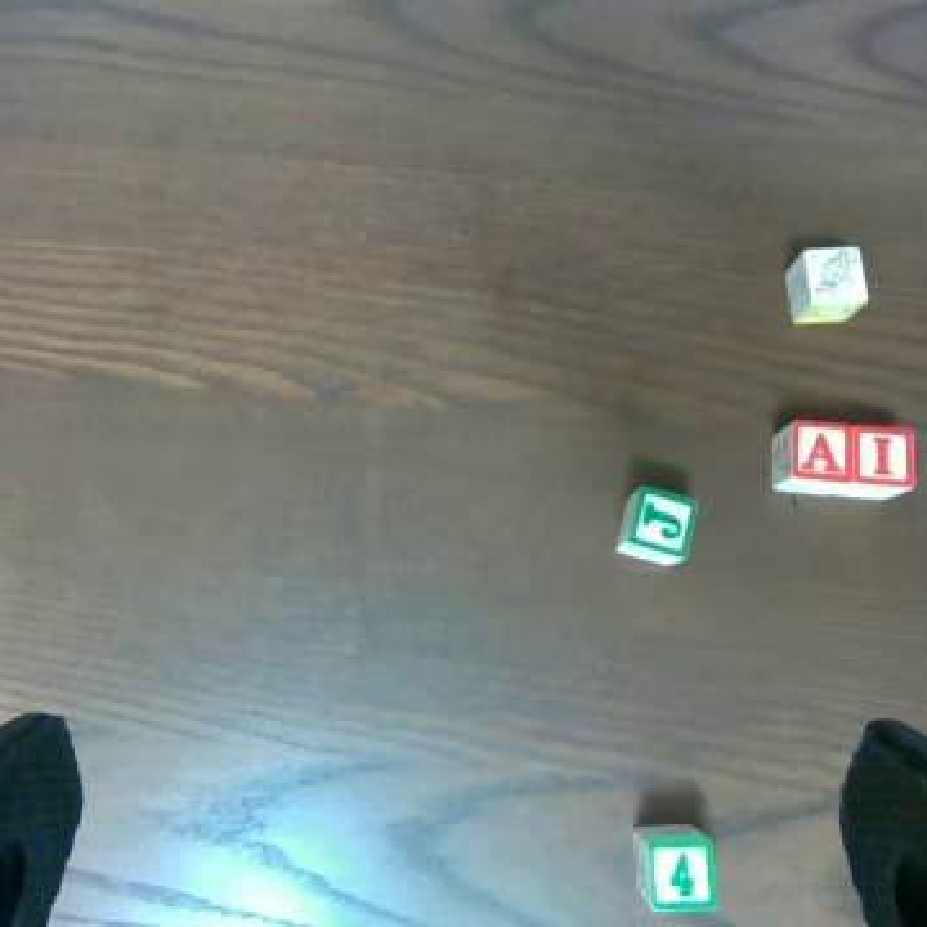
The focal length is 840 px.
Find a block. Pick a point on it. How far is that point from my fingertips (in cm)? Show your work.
Where the fingertips would meet: pixel (445, 760), depth ≈ 9.5 cm
Block: pixel (673, 848), depth ≈ 37.1 cm
Forward = object depth - fingertip depth = 37.1 - 9.5 = 27.6 cm
Right of the fingertips ≈ 9.9 cm
Down from the fingertips ≈ 13.7 cm
Distance = √(forward² + right² + down²) = √(27.6² + 9.9² + 13.7²) = 32.4 cm
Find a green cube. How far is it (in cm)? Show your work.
Position in the image: (663, 513)
Opposite edges: (649, 562), (666, 492)
Size in pixels = √((666 - 649)² + (562 - 492)²) = 72 px
True size ≈ 3.5 cm
Depth = focal length × true size / size in pixels = 840 × 3.5 / 72 = 40.8 cm
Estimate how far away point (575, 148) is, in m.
0.482
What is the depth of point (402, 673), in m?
0.419
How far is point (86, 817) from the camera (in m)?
0.407
